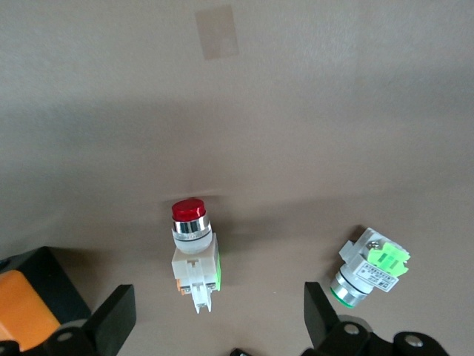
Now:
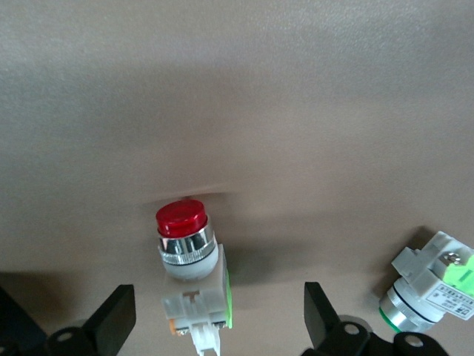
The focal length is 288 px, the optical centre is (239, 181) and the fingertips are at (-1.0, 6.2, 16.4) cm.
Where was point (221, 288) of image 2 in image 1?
[213, 258]
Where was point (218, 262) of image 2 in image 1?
[212, 241]
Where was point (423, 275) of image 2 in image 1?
[356, 258]
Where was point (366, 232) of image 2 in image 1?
[318, 228]
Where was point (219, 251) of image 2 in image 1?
[213, 235]
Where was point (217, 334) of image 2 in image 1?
[209, 295]
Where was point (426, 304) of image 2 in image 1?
[358, 279]
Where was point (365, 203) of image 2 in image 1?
[317, 206]
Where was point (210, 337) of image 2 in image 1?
[204, 295]
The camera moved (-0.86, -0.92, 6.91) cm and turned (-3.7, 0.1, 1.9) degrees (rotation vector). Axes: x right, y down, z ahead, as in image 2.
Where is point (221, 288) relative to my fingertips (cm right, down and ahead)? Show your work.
Same point in image 1: (213, 258)
Lens distortion: small
Corrected for the turn = (213, 258) rotated by (3.7, -0.1, -1.9) degrees = (215, 239)
Disparity in y = 239 - 288 = -49 px
Pixels from centre = 239 - 181 = 58 px
Depth = (focal length * move down - pixels from centre * move ahead) / disparity = (288 * (-0.92) - 58 * 6.91) / (-49) = (-264.96 - 400.78) / (-49) = -665.74 / (-49) = 13.6 cm
Right of the camera = (x - centre x) * depth / focal length = (221 - 239) * 13.6 / 288 = -0.8 cm
Down from the camera = (y - centre y) * depth / focal length = (288 - 181) * 13.6 / 288 = 5.1 cm
Offset = (right, down, depth) - fingertips = (-0.8, 5.1, 13.6) - (-1.0, 6.2, 16.4) = (0.2, -1.1, -2.8) cm
Between the fingers? maybe
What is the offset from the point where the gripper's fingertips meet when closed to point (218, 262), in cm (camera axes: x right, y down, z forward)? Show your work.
Same point in image 1: (212, 241)
Lens distortion: small
Corrected for the turn = (212, 241) rotated by (3.7, -0.1, -1.9) degrees = (213, 223)
Disparity in y = 223 - 262 = -39 px
Pixels from centre = 223 - 181 = 42 px
Depth = (focal length * move down - pixels from centre * move ahead) / disparity = (288 * (-0.92) - 42 * 6.91) / (-39) = (-264.96 - 290.22) / (-39) = -555.18 / (-39) = 14.2 cm
Right of the camera = (x - centre x) * depth / focal length = (218 - 239) * 14.2 / 288 = -1.0 cm
Down from the camera = (y - centre y) * depth / focal length = (262 - 181) * 14.2 / 288 = 4.0 cm
Offset = (right, down, depth) - fingertips = (-1.0, 4.0, 14.2) - (-1.0, 6.2, 16.4) = (0.0, -2.2, -2.2) cm
Between the fingers? no
